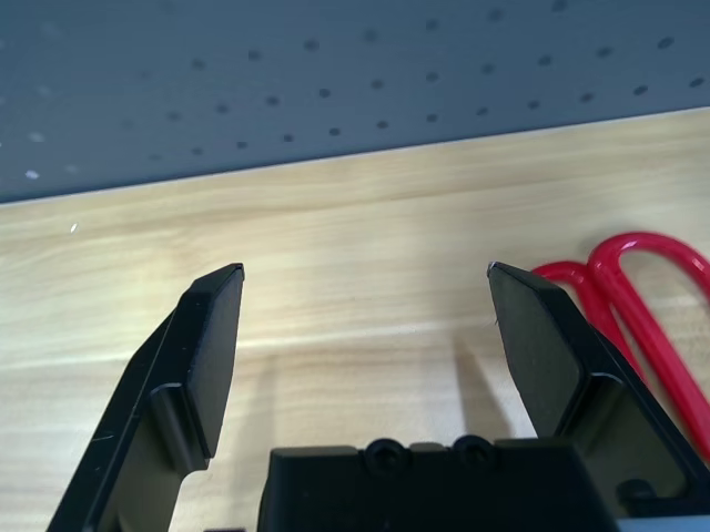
nearer to lens (point (630,202) / point (161,362))	point (161,362)
more distant of point (130,410) / point (576,278)	point (576,278)
point (576,409) to point (172,354) straight line	81 millimetres
depth of point (172,354)	85 millimetres
